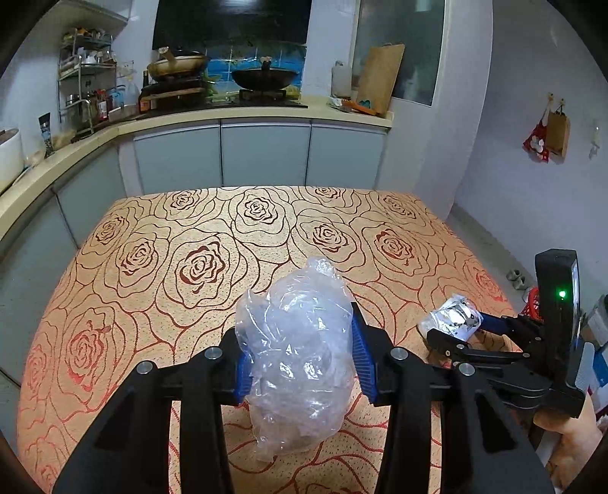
How far from the camera would you say the counter at (152, 266) is? (Unit: cm) Number only. 24.2
How far from the camera would you say pixel (301, 277) is? (Unit: cm) Number only. 12.7
Can you estimate how far pixel (301, 277) is from pixel (476, 173)? (Unit: cm) Number only. 242.3
